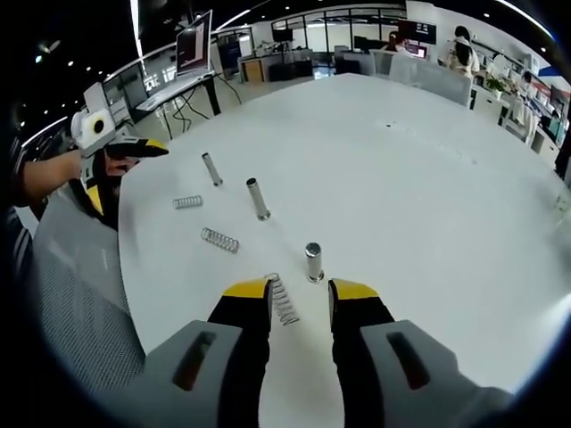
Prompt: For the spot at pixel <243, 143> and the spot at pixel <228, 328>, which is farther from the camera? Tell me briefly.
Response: I think the spot at pixel <243, 143>.

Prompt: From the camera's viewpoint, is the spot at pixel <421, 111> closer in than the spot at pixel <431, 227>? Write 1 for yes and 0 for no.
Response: 0

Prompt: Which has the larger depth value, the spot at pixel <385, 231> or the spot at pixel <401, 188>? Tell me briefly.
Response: Looks like the spot at pixel <401, 188>.

